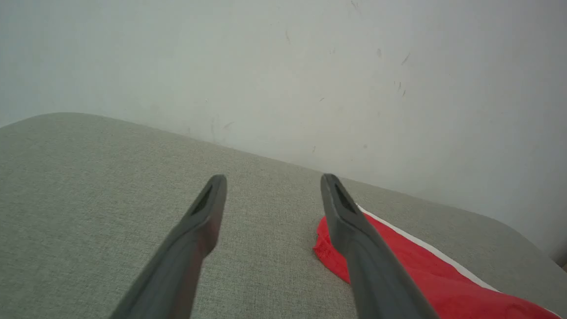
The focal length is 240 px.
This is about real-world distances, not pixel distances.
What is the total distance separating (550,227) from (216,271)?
109.7 centimetres

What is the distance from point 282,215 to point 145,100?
0.466 meters

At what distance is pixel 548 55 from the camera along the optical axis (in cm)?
50.9

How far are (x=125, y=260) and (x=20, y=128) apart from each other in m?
0.334

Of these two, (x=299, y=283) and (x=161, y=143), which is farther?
(x=161, y=143)

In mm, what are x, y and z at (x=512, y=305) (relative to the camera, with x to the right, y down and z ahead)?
(219, 140, 226)

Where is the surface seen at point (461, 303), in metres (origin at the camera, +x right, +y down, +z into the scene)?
(0.165, 0.134, 0.226)

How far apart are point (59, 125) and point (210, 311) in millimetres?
404

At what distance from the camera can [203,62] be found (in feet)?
1.729

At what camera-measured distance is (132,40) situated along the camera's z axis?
19.78 inches

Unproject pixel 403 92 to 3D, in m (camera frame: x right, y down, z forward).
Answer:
(0.279, -0.157, 0.557)

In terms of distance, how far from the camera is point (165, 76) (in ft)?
1.779

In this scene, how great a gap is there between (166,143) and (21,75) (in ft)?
1.579

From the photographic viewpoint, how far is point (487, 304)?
0.224m

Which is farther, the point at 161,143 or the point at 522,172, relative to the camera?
the point at 522,172

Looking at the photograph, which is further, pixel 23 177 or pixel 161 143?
pixel 161 143

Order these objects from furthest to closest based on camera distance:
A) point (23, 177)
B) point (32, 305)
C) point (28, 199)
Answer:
point (23, 177)
point (28, 199)
point (32, 305)

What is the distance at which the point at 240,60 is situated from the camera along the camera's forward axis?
0.525 m

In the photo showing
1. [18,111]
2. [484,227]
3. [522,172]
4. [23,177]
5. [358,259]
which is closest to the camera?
[358,259]

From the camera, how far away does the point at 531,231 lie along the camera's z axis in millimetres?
778

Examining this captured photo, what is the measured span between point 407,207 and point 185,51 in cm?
55.5

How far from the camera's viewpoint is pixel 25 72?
0.534 meters

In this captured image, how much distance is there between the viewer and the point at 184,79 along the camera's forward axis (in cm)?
54.5
